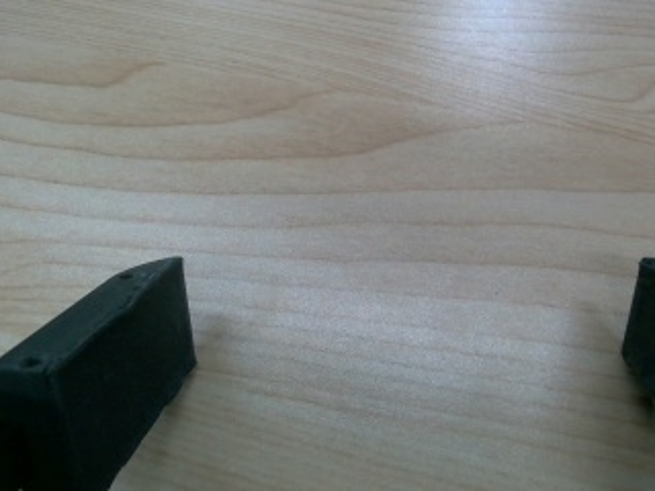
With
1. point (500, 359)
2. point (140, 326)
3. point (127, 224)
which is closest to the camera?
point (140, 326)

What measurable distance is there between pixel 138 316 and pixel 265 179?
0.06m

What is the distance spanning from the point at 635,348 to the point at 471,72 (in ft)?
0.30

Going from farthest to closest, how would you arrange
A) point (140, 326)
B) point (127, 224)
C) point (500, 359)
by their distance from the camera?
point (127, 224) → point (500, 359) → point (140, 326)

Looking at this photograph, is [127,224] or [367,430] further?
[127,224]

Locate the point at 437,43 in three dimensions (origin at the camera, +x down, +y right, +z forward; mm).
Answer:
(-65, 36, 140)

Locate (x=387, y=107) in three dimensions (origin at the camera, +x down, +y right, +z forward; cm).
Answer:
(-4.1, 1.8, 13.0)

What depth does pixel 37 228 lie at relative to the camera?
0.12 metres

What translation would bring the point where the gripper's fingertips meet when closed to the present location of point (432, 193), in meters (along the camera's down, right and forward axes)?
(-0.022, 0.009, 0.005)

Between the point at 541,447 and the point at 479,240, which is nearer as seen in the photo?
the point at 541,447

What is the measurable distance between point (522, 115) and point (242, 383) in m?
0.10

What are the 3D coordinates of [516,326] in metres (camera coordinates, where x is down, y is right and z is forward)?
(0.019, 0.043, 0.098)

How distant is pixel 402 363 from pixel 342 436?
0.065ft

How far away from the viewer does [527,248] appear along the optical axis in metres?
0.11

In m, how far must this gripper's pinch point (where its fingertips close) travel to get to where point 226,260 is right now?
0.04

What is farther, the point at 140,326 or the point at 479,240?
the point at 479,240

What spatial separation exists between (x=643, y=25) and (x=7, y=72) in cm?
20.6

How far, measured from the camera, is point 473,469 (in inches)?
3.40

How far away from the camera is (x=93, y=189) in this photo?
0.13 metres

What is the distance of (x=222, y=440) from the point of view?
0.310ft

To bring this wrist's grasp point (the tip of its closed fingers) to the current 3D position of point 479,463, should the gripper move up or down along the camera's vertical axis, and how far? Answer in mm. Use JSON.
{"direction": "down", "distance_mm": 36}

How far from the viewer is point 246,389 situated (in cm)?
9.9

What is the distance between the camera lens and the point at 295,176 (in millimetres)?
122

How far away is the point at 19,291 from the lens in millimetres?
115

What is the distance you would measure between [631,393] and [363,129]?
93mm

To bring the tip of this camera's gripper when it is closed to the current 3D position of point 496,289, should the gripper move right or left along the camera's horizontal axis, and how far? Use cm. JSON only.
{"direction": "right", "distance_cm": 2.1}

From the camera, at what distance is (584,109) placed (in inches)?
4.85
